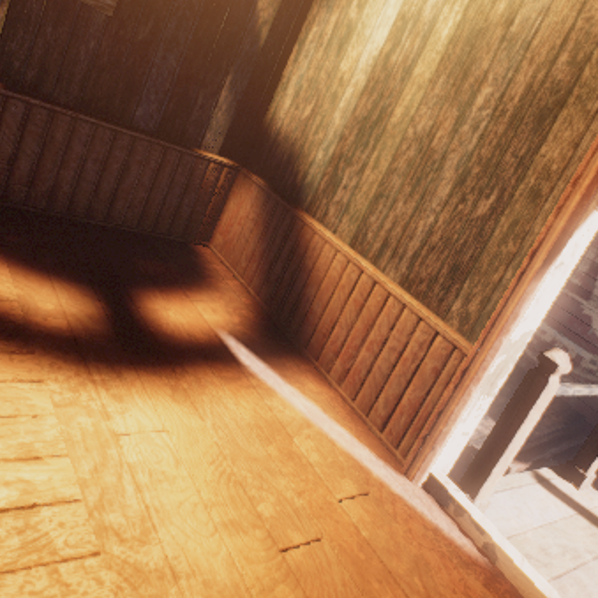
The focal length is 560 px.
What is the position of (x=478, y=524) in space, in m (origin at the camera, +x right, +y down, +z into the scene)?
(0.98, 1.21, 3.07)

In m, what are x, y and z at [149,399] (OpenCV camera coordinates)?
(-0.76, 0.50, 3.02)

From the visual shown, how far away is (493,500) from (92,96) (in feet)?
13.4

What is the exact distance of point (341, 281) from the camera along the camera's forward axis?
403 centimetres

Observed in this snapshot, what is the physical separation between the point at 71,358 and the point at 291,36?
3.34 metres

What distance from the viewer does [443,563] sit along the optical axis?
111 inches

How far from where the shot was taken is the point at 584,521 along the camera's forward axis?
408 cm

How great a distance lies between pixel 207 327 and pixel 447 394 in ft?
5.63

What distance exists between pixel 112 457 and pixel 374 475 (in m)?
1.45

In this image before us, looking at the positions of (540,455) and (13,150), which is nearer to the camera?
(13,150)

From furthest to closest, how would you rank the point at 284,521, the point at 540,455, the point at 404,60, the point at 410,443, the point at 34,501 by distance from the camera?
the point at 540,455 → the point at 404,60 → the point at 410,443 → the point at 284,521 → the point at 34,501

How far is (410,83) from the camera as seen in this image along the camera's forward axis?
3778 millimetres

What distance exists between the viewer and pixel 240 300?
466 centimetres

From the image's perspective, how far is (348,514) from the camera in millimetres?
2859

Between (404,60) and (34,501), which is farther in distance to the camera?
(404,60)

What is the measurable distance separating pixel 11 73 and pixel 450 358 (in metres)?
3.51

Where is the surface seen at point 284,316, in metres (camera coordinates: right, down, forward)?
(-0.09, 0.12, 4.47)

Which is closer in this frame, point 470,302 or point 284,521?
point 284,521

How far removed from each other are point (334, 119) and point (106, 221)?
2.09m

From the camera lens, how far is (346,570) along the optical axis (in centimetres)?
252

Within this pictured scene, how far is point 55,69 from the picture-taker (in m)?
4.07

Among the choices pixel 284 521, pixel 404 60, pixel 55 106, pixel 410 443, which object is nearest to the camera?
pixel 284 521

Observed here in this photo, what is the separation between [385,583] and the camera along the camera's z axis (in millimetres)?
2552
